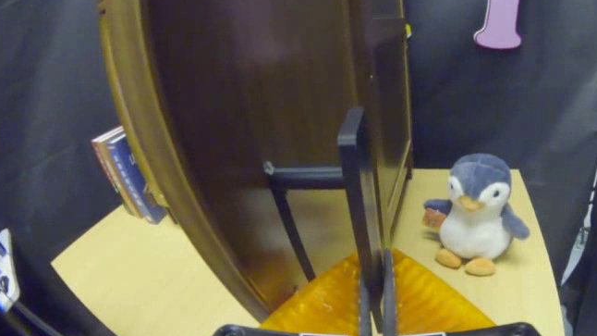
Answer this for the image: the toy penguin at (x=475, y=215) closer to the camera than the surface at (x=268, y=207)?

no

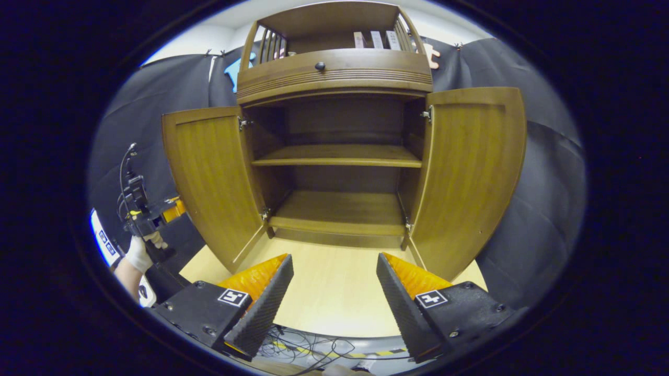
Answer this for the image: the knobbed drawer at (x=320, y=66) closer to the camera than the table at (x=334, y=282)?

yes

